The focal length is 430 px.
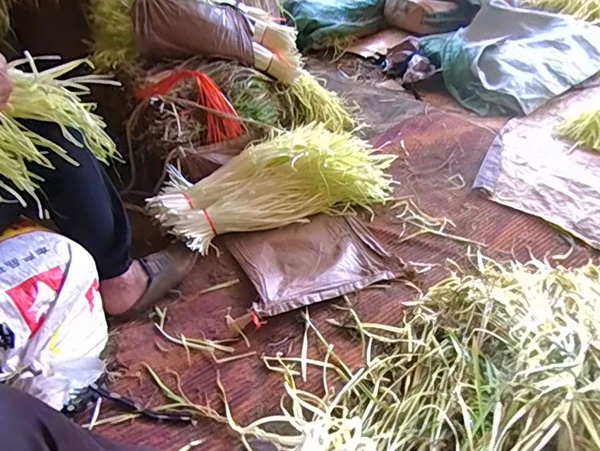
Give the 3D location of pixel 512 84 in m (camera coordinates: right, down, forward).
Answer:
(0.771, -0.512, 1.569)

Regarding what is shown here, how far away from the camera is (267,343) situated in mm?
858

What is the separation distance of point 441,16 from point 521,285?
1.814 meters

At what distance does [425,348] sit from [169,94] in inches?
34.63

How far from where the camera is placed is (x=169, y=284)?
967 mm

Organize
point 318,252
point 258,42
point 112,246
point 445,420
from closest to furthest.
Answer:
point 445,420 → point 112,246 → point 318,252 → point 258,42

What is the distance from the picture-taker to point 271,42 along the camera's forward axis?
1408 mm

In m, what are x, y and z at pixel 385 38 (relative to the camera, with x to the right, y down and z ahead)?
(0.455, -0.991, 2.292)

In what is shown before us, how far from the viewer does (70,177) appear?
816mm

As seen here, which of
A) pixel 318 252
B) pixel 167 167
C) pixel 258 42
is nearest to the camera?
pixel 318 252

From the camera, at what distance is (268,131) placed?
1289mm

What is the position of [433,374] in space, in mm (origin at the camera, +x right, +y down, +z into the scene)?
(228, 253, 737)

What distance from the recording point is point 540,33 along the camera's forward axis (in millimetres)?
1839

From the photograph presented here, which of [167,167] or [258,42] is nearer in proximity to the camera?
[167,167]

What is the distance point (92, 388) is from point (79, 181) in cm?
38.2

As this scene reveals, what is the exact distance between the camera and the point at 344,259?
3.320 feet

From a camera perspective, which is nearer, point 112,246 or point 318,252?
point 112,246

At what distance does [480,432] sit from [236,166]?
2.709ft

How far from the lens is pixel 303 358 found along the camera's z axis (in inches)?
32.22

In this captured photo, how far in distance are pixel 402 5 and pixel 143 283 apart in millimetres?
2061

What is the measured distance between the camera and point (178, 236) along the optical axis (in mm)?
1029

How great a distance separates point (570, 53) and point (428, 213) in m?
1.133

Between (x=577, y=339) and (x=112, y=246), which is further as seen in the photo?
(x=112, y=246)
